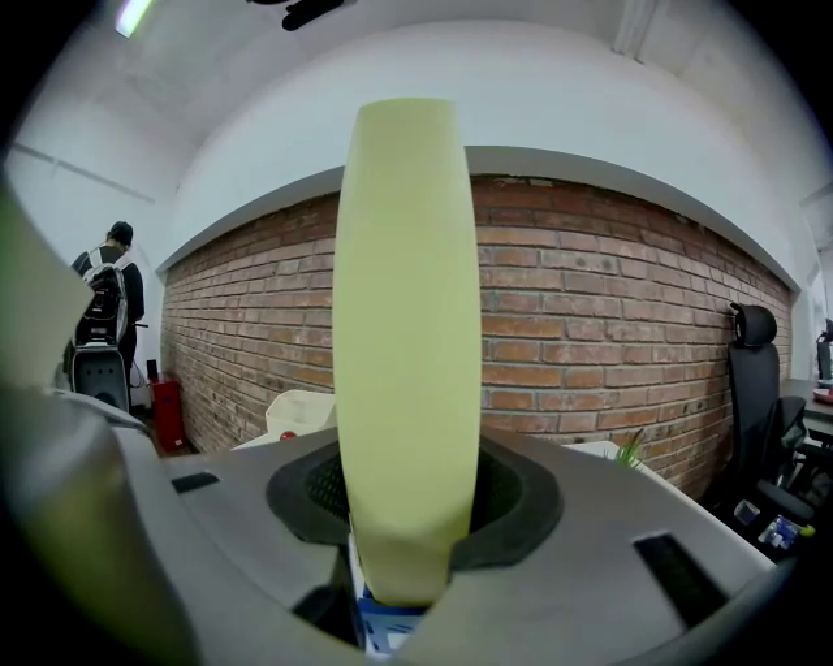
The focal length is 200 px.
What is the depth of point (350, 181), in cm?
6.1
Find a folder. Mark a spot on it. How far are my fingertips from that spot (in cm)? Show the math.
Where the fingertips would meet: pixel (405, 422), depth ≈ 10.7 cm
Folder: pixel (406, 327), depth ≈ 5.6 cm
Forward = object depth - fingertip depth = 5.6 - 10.7 = -5.1 cm
Right of the fingertips ≈ 0.4 cm
Down from the fingertips ≈ -5.4 cm
Total distance = √(forward² + right² + down²) = √((-5.1)² + 0.4² + (-5.4)²) = 7.4 cm
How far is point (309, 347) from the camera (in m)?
0.553
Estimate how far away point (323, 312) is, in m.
0.547
